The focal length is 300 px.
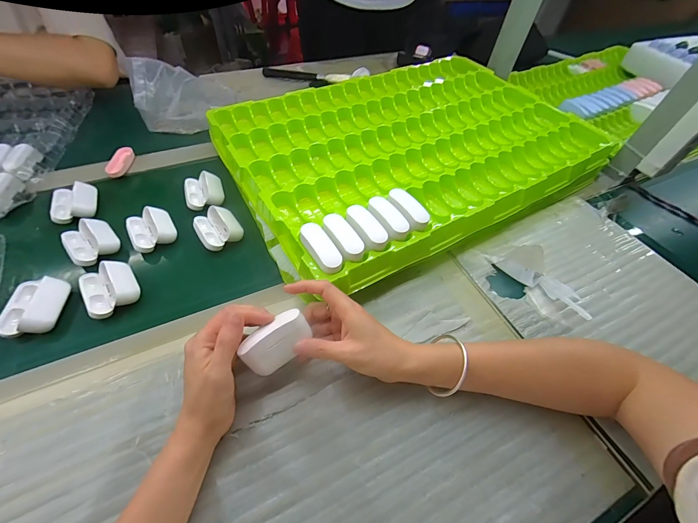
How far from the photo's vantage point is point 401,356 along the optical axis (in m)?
0.278

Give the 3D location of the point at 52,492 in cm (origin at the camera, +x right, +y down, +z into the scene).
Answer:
(-24.1, 18.8, 24.7)

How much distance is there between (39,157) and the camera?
1.601ft

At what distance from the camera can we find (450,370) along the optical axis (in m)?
0.278

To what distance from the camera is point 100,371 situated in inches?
12.07

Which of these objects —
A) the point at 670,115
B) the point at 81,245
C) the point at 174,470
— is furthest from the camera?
the point at 670,115

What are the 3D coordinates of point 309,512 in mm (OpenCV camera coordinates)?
(-32, 206, 249)

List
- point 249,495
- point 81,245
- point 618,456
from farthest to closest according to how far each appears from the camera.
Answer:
point 81,245 → point 618,456 → point 249,495

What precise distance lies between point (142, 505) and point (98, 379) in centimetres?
15.4

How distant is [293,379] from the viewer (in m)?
0.314

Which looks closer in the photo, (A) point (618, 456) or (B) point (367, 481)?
(B) point (367, 481)

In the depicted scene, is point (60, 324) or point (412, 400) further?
point (60, 324)

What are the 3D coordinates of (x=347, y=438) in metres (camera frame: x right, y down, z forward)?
(-0.001, 0.162, 0.278)

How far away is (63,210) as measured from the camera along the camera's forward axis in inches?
16.84

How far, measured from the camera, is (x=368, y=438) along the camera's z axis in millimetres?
280

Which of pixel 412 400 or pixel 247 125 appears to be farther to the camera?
pixel 247 125

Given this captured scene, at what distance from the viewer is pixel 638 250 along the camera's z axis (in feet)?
1.487

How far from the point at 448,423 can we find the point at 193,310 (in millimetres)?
324

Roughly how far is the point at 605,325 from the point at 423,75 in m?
0.580

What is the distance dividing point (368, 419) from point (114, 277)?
32.6 cm

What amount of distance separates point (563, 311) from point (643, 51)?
955mm

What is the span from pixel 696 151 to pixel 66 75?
130.5 centimetres

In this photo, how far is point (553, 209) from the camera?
49.1 cm
